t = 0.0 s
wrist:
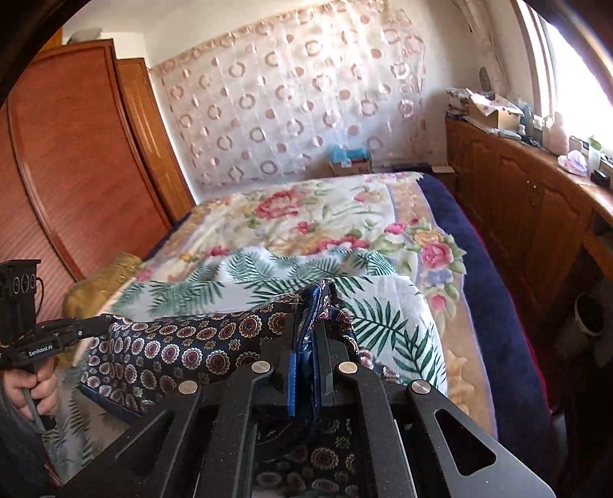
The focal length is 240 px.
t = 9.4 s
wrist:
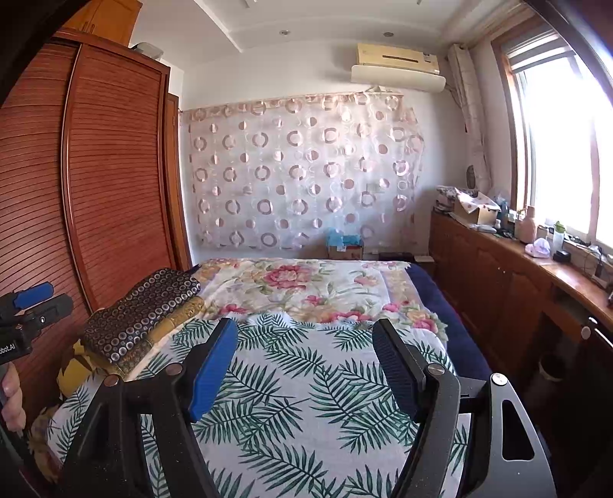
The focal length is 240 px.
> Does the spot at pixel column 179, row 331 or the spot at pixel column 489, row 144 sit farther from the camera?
The spot at pixel column 489, row 144
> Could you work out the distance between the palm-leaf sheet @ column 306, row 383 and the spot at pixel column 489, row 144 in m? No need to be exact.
~2.1 meters
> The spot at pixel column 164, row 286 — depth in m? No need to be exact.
~0.5 meters
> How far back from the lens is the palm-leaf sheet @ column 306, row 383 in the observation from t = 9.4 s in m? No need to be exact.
~0.3 meters
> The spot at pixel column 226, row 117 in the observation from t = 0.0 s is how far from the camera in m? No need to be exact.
~1.6 meters
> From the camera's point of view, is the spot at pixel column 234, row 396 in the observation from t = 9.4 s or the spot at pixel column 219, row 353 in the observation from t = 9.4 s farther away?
The spot at pixel column 234, row 396 in the observation from t = 9.4 s
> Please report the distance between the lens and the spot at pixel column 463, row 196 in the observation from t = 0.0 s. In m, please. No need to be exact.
~1.5 meters
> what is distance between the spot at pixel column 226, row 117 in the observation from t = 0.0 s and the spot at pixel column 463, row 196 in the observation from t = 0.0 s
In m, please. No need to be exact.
~1.9 meters
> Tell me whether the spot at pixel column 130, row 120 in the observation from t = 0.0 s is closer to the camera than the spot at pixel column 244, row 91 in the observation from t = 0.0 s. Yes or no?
Yes
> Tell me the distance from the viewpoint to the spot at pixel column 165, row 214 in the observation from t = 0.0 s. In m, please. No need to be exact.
~1.2 meters
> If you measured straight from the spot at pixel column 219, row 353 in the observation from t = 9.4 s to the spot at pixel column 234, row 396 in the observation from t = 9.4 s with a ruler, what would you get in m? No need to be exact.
~0.3 meters
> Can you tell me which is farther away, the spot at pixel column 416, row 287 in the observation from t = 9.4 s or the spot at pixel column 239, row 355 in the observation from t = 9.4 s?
The spot at pixel column 416, row 287 in the observation from t = 9.4 s
